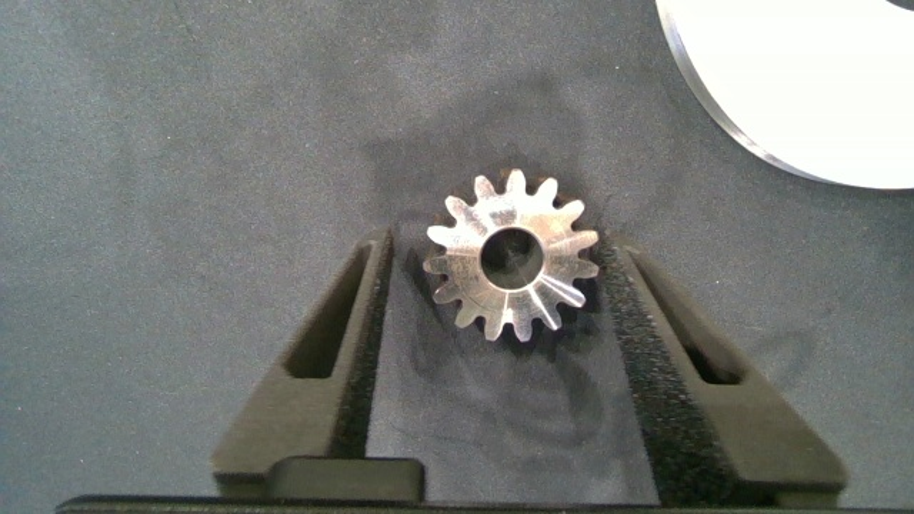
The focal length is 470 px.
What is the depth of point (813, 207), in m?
0.134
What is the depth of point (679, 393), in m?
0.078
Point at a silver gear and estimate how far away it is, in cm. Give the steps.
Position in the image: (511, 212)
Edges: (510, 173), (510, 323)
Size in pixels = 323 - 173 = 150 px
Physical size ≈ 3.7 cm
Distance = focal length * physical size / size in pixels = 470 * 3.7 / 150 = 11.6 cm
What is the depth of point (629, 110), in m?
0.128
